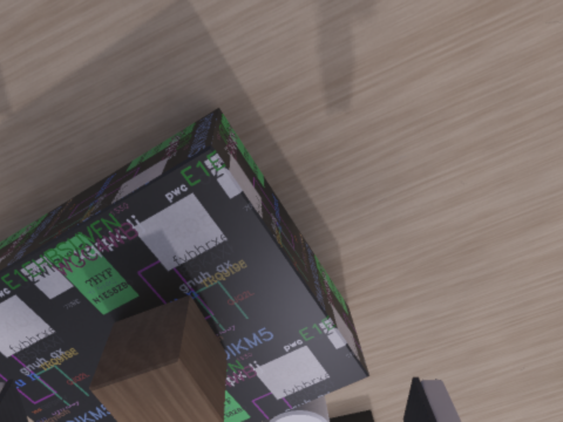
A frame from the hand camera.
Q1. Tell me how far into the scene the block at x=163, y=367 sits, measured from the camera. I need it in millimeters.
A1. 120 mm

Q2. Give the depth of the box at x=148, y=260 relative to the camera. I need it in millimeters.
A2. 137 mm

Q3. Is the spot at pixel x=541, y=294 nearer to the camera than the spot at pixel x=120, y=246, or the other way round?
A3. the spot at pixel x=120, y=246

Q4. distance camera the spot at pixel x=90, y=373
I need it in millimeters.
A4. 158 mm

